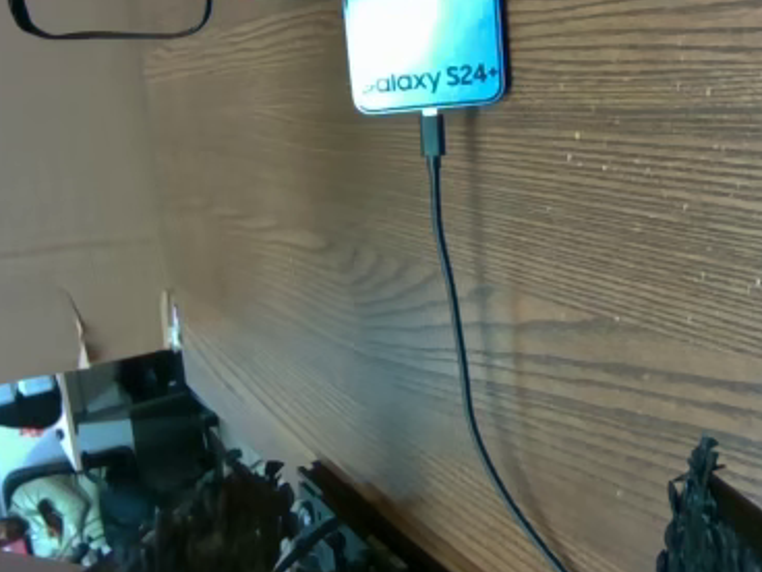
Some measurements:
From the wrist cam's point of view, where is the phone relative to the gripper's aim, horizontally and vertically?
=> 30 mm left and 43 mm up should do it.
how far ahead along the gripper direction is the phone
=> 281 mm forward.
